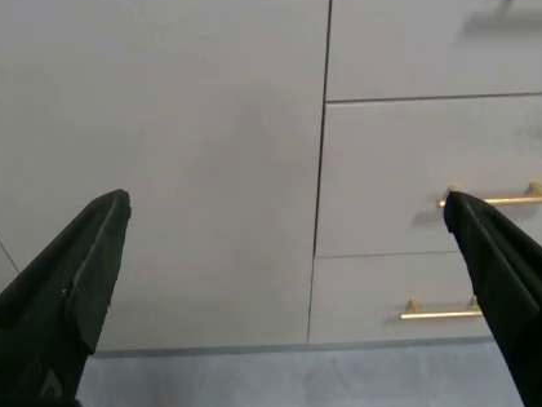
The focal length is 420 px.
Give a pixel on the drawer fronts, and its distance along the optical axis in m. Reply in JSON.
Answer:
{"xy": [467, 162], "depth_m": 0.398}

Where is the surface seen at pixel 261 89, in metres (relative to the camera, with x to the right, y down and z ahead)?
(-0.008, -0.091, 0.341)

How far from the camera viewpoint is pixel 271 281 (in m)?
0.50

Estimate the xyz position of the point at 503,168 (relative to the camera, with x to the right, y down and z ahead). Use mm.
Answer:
(221, -33, 405)

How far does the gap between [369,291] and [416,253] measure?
7.8 centimetres

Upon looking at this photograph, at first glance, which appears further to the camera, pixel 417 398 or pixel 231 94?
pixel 417 398

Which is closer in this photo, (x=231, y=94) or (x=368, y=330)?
(x=231, y=94)

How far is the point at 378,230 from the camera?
0.45 m

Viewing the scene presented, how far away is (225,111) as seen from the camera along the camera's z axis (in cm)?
35.2

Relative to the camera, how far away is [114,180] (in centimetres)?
39.3

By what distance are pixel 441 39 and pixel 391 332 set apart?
15.84 inches

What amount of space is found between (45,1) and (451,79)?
309 mm

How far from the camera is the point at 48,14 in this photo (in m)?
0.30

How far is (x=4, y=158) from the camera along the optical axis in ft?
1.22

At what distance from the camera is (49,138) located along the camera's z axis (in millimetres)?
362

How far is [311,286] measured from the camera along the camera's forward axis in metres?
0.51

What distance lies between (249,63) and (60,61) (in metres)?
0.14
